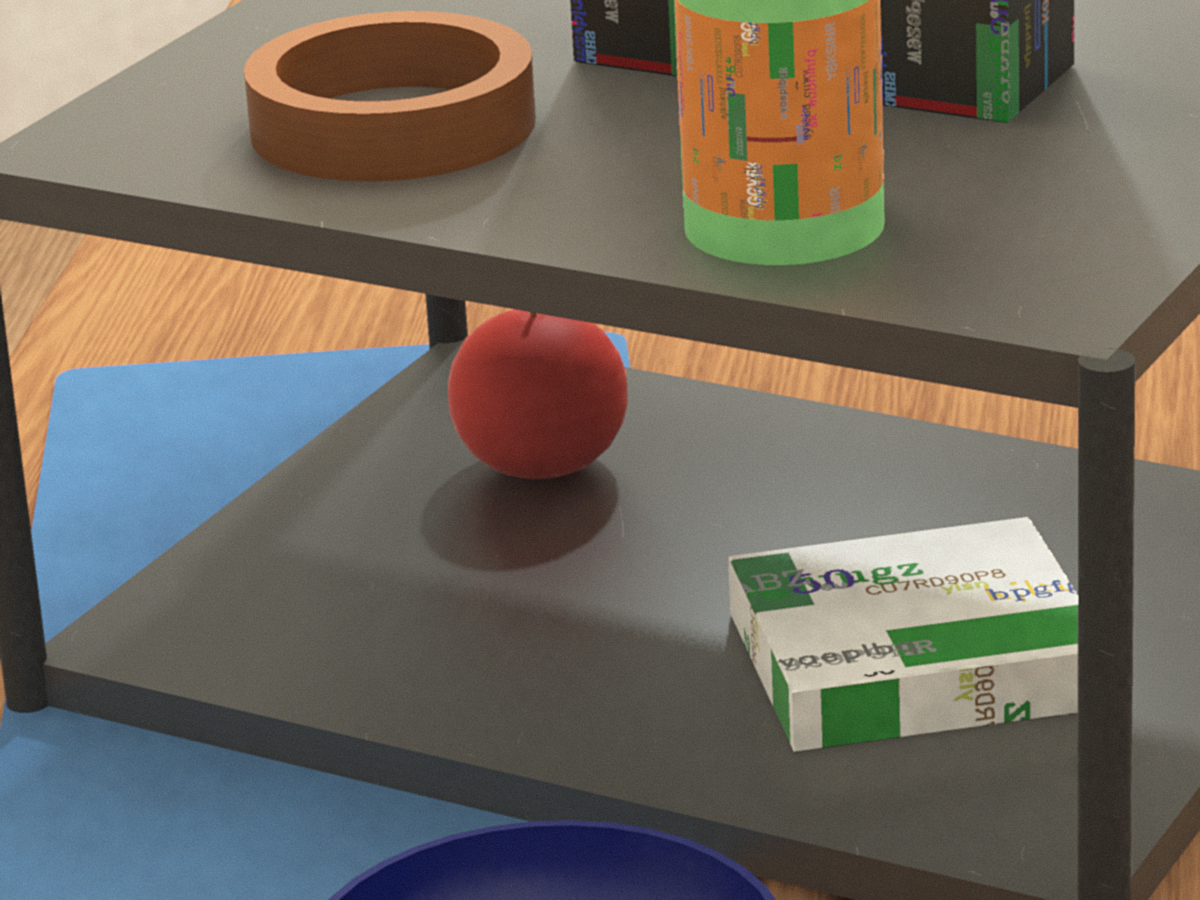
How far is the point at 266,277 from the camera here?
179.4 centimetres

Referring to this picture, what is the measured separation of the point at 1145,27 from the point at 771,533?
0.235 metres

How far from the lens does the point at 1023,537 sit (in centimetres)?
143.8

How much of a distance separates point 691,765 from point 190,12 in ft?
8.212

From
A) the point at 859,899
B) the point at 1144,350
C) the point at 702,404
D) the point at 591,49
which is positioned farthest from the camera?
the point at 702,404

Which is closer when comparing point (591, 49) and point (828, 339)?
point (828, 339)

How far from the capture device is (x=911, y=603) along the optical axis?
1.398m

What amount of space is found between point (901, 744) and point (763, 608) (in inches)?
2.94

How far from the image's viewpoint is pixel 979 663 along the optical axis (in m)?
1.357

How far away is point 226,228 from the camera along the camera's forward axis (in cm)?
131.7

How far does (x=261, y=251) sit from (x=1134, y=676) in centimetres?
33.6

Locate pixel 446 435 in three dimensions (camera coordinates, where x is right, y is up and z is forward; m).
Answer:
(-0.060, 0.006, 1.593)

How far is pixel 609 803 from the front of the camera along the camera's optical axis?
1340 mm

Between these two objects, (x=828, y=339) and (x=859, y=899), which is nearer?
(x=828, y=339)

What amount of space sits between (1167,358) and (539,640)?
36.2 cm

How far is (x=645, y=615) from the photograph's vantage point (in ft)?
4.759

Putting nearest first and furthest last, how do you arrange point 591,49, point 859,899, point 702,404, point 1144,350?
point 1144,350, point 859,899, point 591,49, point 702,404

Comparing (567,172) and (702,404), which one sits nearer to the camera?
(567,172)

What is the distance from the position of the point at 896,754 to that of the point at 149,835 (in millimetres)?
253

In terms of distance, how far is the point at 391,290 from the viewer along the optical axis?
1774 millimetres

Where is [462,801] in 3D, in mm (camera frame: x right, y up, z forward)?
(-47, -119, 1371)

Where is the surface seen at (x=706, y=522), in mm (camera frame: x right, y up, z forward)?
(40, -27, 1514)

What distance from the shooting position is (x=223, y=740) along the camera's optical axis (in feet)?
4.637
